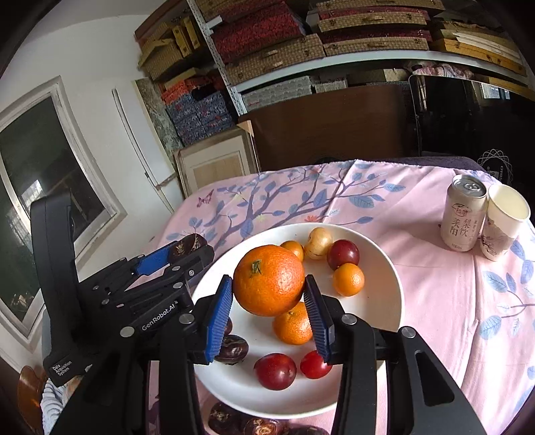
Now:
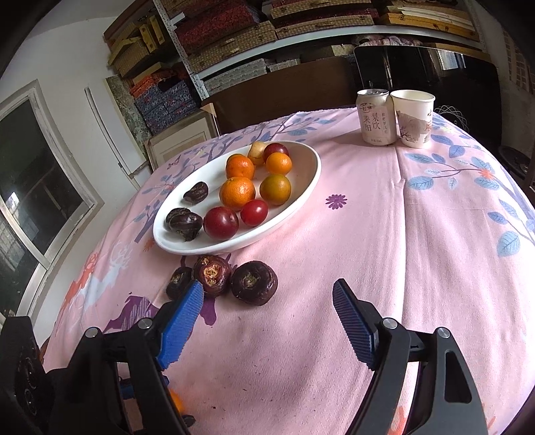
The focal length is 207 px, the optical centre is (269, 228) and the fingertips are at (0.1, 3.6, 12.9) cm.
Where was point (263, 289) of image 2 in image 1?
out of view
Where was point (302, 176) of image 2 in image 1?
[375, 301]
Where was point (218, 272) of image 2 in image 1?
[272, 430]
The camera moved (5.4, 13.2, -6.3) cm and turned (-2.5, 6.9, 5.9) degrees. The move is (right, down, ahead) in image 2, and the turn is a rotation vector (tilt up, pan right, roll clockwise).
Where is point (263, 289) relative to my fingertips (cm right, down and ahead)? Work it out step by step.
In image 1: out of view, so can't triangulate
Estimated depth ≈ 16.1 cm
Right of the camera ≈ -0.5 cm
Down from the camera ≈ 4.9 cm
Offset = (right, down, depth) − fingertips = (-0.5, 4.9, 16.1) − (0.1, 3.6, 12.9) = (-0.6, 1.3, 3.2) cm
Between the fingers? no
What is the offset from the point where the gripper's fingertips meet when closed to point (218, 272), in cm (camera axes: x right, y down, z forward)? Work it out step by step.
In image 1: (272, 430)
Lens distortion: too large to triangulate
Estimated depth ≈ 18.6 cm
Right of the camera ≈ -4.7 cm
Down from the camera ≈ 4.2 cm
Offset = (right, down, depth) − fingertips = (-4.7, 4.2, 18.6) − (0.1, 3.6, 12.9) = (-4.8, 0.6, 5.7) cm
Between the fingers? no
